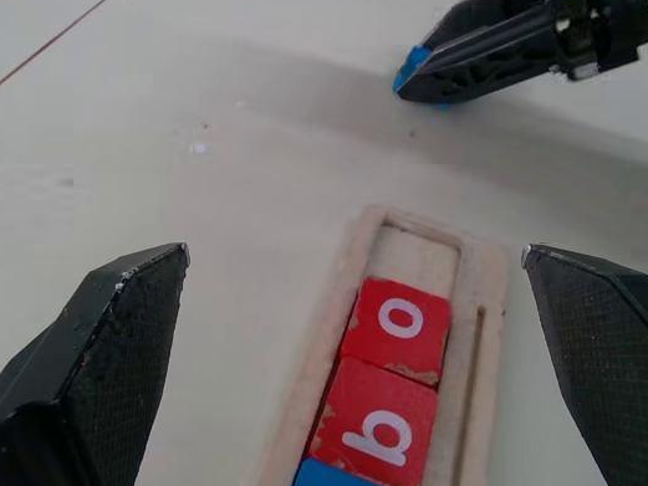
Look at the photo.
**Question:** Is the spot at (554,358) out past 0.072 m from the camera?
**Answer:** Yes

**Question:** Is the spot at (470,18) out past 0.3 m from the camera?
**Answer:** No

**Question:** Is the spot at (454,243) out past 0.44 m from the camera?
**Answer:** No

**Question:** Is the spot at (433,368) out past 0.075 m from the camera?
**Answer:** Yes

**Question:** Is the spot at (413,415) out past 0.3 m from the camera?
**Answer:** No

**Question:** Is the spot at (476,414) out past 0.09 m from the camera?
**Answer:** Yes

